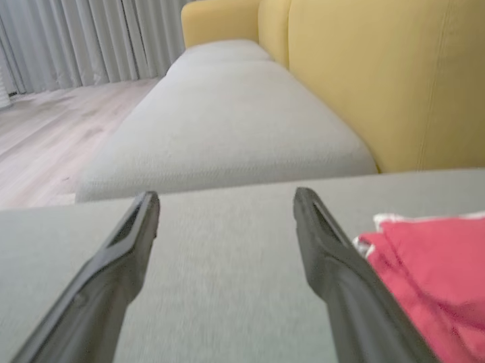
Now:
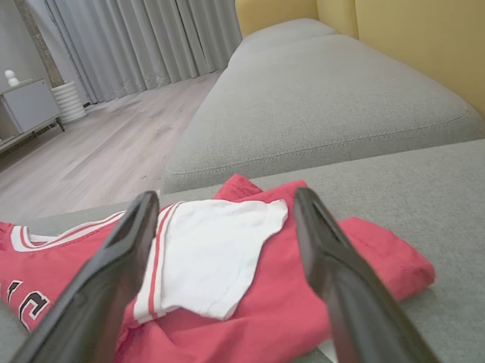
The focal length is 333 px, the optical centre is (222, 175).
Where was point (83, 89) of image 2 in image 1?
[11, 77]
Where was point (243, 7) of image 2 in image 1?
[189, 19]
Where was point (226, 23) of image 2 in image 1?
[172, 30]
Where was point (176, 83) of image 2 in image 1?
[115, 83]
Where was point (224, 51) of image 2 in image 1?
[167, 58]
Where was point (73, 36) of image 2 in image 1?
[4, 19]
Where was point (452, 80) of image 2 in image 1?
[354, 119]
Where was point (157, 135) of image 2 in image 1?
[87, 135]
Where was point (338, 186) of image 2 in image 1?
[233, 210]
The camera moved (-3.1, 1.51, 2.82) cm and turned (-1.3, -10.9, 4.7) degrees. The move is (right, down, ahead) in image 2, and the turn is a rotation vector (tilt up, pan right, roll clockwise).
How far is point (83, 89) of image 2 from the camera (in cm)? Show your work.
Same point in image 1: (11, 77)
Lens distortion: small
Without the rotation = (11, 77) rotated by (1.3, 10.9, -4.7) degrees = (83, 92)
Parallax in y = 92 - 89 = 3 px, too small to triangulate
Depth by eye ≈ 387.4 cm
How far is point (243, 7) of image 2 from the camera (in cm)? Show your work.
Same point in image 1: (189, 19)
Lens distortion: small
Without the rotation = (189, 19) rotated by (1.3, 10.9, -4.7) degrees = (239, 11)
Parallax in x = 239 - 243 = -4 px, too small to triangulate
Depth by eye ≈ 255.8 cm
